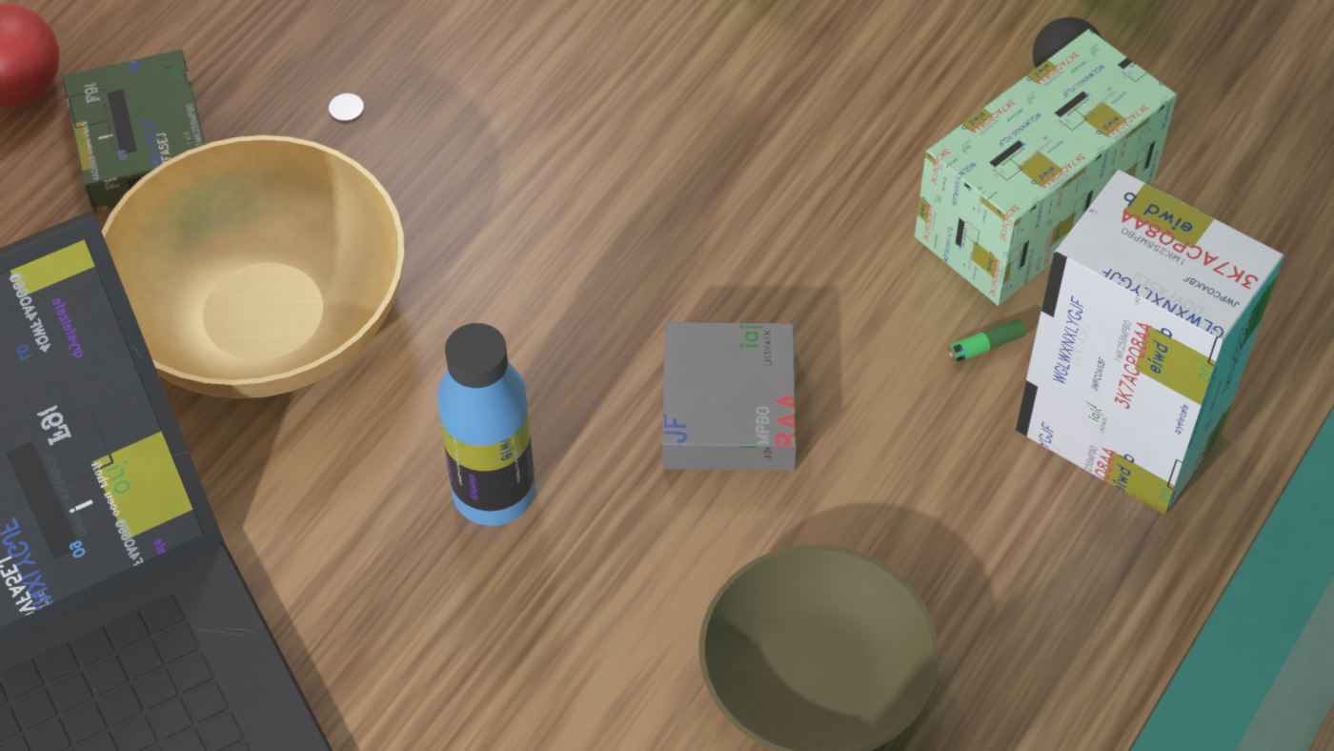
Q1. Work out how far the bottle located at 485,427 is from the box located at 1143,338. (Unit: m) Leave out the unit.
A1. 0.33

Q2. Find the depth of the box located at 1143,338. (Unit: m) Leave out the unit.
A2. 1.16

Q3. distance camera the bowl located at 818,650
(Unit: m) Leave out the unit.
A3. 1.21

